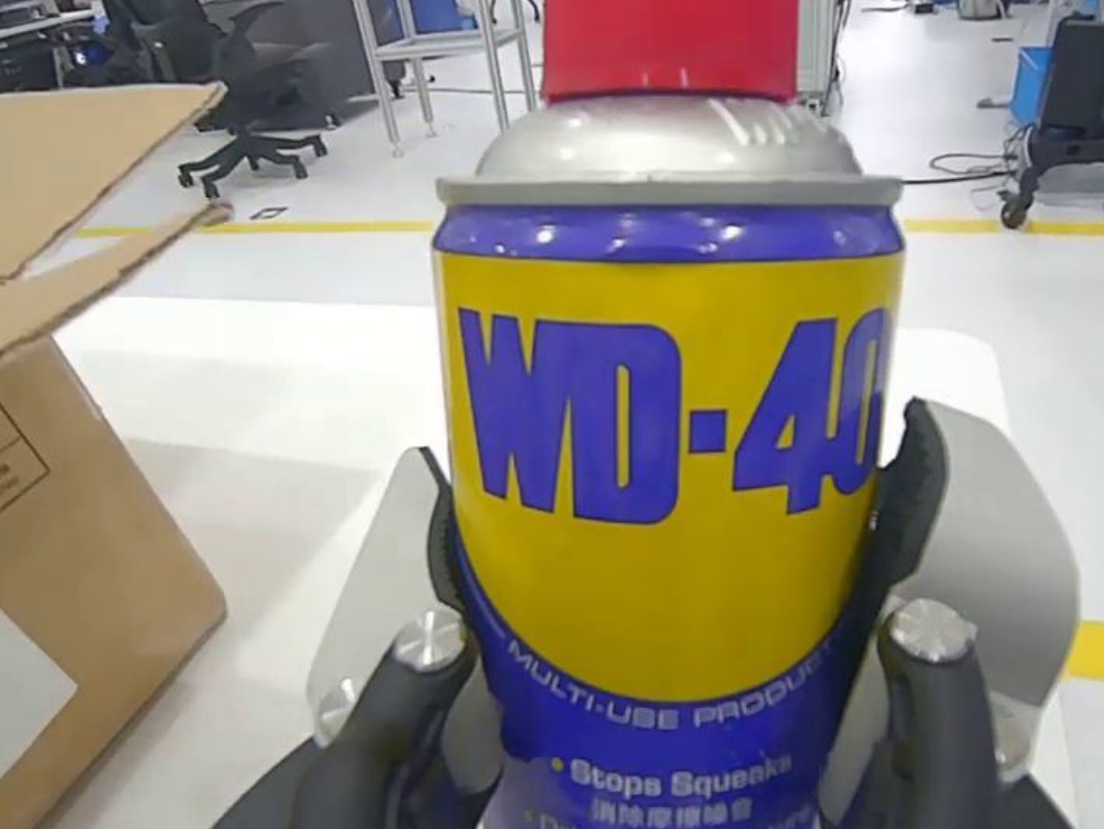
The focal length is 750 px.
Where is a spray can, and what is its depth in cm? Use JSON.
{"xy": [667, 269], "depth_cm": 7.6}
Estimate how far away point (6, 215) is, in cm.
25.2
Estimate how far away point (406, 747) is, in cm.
7.9
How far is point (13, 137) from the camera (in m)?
0.30
